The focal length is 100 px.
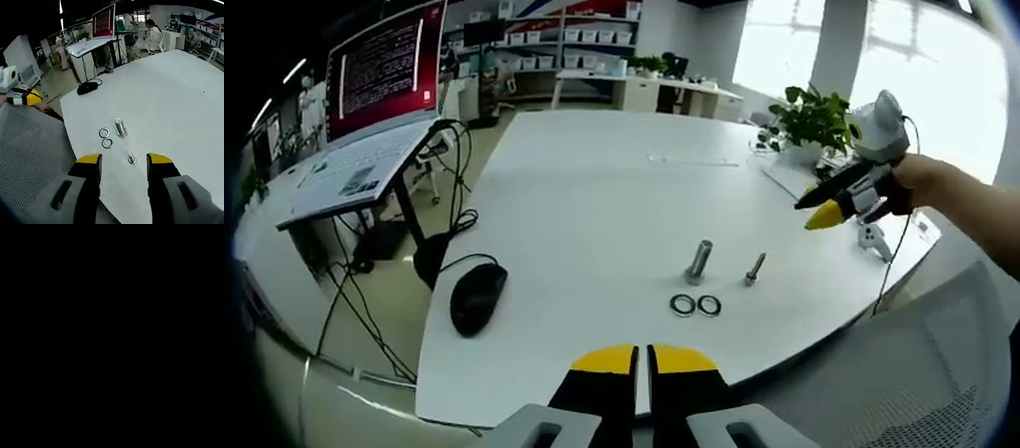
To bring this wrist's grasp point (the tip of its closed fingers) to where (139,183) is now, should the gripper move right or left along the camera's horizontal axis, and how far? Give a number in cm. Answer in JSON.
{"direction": "right", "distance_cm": 4.3}

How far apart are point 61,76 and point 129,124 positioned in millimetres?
3727

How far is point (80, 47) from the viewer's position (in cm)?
61.0

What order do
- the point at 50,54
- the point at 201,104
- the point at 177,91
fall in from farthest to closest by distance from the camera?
the point at 50,54
the point at 177,91
the point at 201,104

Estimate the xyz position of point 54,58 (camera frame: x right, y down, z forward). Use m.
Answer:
(-3.107, -2.756, 3.961)

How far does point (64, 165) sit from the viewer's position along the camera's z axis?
0.860 feet

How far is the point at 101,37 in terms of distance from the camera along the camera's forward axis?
0.562m

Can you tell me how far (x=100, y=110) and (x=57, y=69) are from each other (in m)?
5.031

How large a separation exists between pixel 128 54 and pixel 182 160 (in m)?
2.859

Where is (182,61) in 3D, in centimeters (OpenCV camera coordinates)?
(53.7, -40.2, 54.4)

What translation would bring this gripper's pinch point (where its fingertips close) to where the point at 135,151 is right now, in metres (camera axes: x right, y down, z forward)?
(0.041, 0.054, 0.127)

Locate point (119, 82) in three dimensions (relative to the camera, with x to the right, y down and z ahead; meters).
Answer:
(0.037, -0.148, 0.476)

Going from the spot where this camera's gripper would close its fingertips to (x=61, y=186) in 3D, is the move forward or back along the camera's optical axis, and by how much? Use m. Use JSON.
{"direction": "back", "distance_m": 0.076}

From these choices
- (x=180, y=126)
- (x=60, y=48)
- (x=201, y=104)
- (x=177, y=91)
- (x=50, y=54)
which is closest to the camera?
(x=180, y=126)

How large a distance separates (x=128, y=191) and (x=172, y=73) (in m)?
0.583

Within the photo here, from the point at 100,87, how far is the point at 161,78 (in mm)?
311

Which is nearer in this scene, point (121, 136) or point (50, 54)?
point (121, 136)

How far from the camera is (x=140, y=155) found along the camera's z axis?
0.243 m

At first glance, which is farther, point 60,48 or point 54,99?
point 60,48

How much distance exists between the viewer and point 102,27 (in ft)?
1.658

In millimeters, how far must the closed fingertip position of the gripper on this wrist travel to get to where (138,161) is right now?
139

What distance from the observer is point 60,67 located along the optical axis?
4.116 m

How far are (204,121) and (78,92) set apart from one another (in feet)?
1.886

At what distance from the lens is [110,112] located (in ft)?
1.198

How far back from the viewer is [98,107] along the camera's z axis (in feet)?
1.303

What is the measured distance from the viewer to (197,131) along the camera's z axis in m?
0.228

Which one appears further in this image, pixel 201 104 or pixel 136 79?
pixel 136 79
